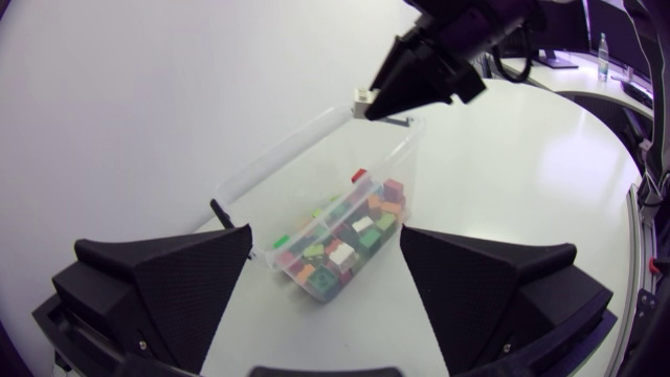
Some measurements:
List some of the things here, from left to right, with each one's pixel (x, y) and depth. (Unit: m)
green toy block: [316, 250]; 0.247 m
clear plastic box: [320, 203]; 0.444 m
green toy block: [322, 280]; 0.281 m
green toy block: [371, 240]; 0.328 m
green toy block: [386, 221]; 0.340 m
red toy block: [393, 190]; 0.313 m

